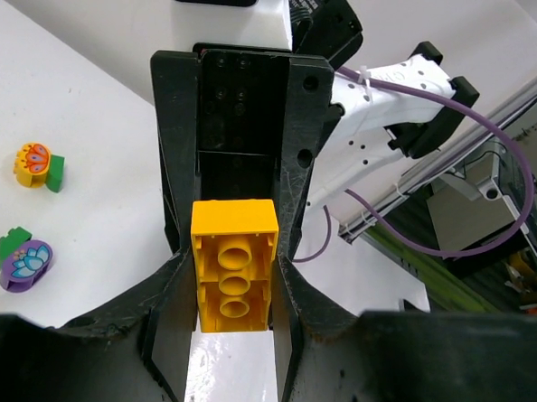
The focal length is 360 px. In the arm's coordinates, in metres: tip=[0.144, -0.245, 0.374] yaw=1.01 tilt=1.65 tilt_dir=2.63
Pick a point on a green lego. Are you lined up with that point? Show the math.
Green lego: pixel (18, 235)
Spot straight below the gripper: (234, 259)
Offset right in the picture ≈ -0.128 m
Offset up in the picture ≈ 0.197 m
Picture right, in the arm's axes = (cos(yaw), sin(yaw)) = (cos(1.01), sin(1.01)) = (0.532, 0.847)
Picture up, in the arm's axes = (-sin(yaw), cos(yaw)) = (-0.847, 0.532)
Move = offset right × picture right + offset up × picture up = -0.128 × (0.532, 0.847) + 0.197 × (-0.847, 0.532) = (-0.235, -0.004) m
Goal = tip + move = (0.144, -0.245) + (-0.235, -0.004) = (-0.091, -0.249) m
Length of the move = √((-0.235)² + (-0.004)²) = 0.235 m
Lined up (within 0.02 m)? 0.235 ≥ 0.02, so no
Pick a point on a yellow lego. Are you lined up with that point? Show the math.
Yellow lego: pixel (233, 232)
Spot straight below the gripper: (234, 259)
Offset right in the picture ≈ -0.013 m
Offset up in the picture ≈ -0.007 m (as if seen from straight overhead; perspective puts the point's pixel above the landing spot)
Picture right, in the arm's axes = (cos(yaw), sin(yaw)) = (cos(1.01), sin(1.01)) = (0.532, 0.847)
Picture up, in the arm's axes = (-sin(yaw), cos(yaw)) = (-0.847, 0.532)
Move = offset right × picture right + offset up × picture up = -0.013 × (0.532, 0.847) + (-0.007) × (-0.847, 0.532) = (-0.001, -0.015) m
Goal = tip + move = (0.144, -0.245) + (-0.001, -0.015) = (0.143, -0.260) m
Length of the move = √((-0.001)² + (-0.015)²) = 0.015 m
Lined up (within 0.02 m)? 0.015 < 0.02, so yes
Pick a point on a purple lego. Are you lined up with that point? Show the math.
Purple lego: pixel (26, 264)
Spot straight below the gripper: (234, 259)
Offset right in the picture ≈ -0.105 m
Offset up in the picture ≈ 0.163 m
Picture right, in the arm's axes = (cos(yaw), sin(yaw)) = (cos(1.01), sin(1.01)) = (0.532, 0.847)
Picture up, in the arm's axes = (-sin(yaw), cos(yaw)) = (-0.847, 0.532)
Move = offset right × picture right + offset up × picture up = -0.105 × (0.532, 0.847) + 0.163 × (-0.847, 0.532) = (-0.194, -0.002) m
Goal = tip + move = (0.144, -0.245) + (-0.194, -0.002) = (-0.050, -0.247) m
Length of the move = √((-0.194)² + (-0.002)²) = 0.194 m
Lined up (within 0.02 m)? 0.194 ≥ 0.02, so no
